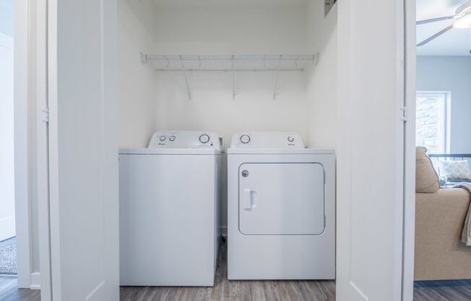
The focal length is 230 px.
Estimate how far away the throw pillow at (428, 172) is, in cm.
139.9
